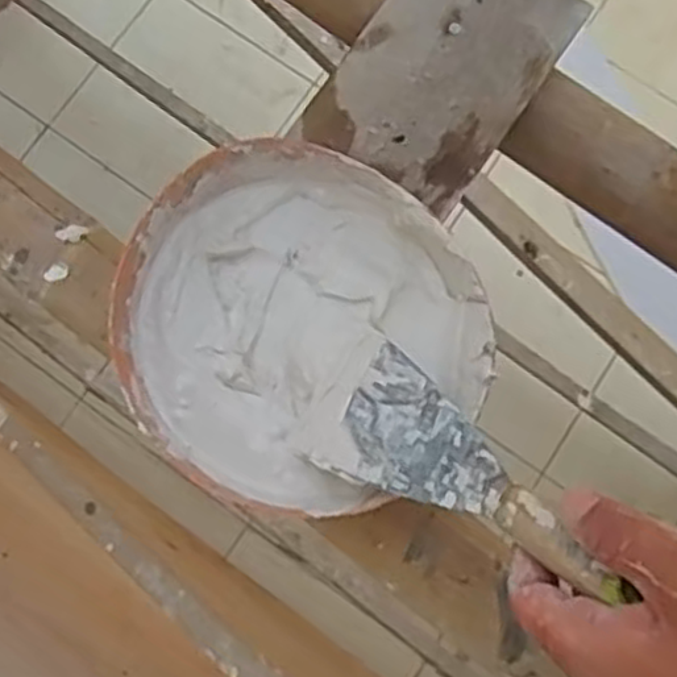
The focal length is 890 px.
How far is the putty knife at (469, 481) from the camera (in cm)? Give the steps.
Edge pixels: (343, 432), (634, 587)
Actual size across the line of sight ~ 13.9 cm
Size in the image = sqrt((634 - 343)**2 + (587 - 432)**2) = 330 px
Depth = focal length * actual size / size in the image = 890 * 13.9 / 330 = 37.5 cm
